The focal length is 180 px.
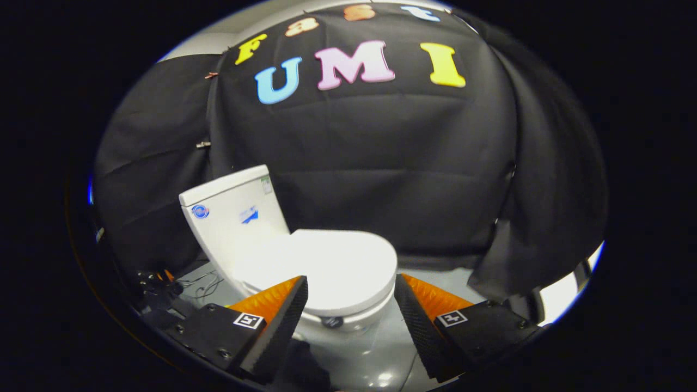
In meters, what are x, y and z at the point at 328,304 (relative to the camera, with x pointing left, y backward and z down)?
(0.045, -0.269, 0.207)

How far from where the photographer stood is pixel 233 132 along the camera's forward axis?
928mm

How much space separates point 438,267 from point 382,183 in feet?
1.70

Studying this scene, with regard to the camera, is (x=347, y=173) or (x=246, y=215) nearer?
(x=246, y=215)

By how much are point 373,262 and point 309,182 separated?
0.61 meters

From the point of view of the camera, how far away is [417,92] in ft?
1.82

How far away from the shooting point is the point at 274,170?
897 mm

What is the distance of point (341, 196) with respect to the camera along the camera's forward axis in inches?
32.34

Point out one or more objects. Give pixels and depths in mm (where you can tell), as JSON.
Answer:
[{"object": "pale grey floor", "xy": [380, 348]}, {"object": "tank", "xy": [231, 218], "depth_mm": 446}, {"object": "small white toilet", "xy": [305, 262], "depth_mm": 407}]

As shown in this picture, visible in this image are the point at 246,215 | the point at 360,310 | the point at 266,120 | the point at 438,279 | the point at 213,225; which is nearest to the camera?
the point at 360,310

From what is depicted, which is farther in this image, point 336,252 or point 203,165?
point 203,165

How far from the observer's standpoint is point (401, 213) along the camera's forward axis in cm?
75.7

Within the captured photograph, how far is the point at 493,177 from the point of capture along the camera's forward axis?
570mm

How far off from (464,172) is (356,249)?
1.797 feet

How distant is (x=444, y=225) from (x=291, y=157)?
32.16 inches

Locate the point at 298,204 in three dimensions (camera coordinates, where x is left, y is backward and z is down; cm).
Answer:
(29.0, -91.6, 1.1)

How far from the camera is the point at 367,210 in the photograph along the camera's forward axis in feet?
2.64

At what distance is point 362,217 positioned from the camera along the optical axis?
826 millimetres
